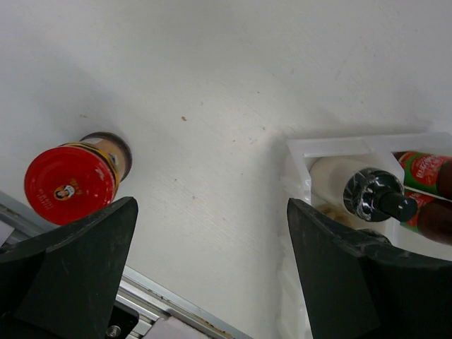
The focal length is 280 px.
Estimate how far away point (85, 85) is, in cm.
32.0
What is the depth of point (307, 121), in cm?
37.8
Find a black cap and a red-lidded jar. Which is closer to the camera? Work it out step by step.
Black cap: at (399, 206), depth: about 25.9 cm
Red-lidded jar: at (73, 179), depth: about 21.4 cm
Compare the depths: 21.4 < 25.9
Answer: red-lidded jar
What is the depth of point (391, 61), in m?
0.378
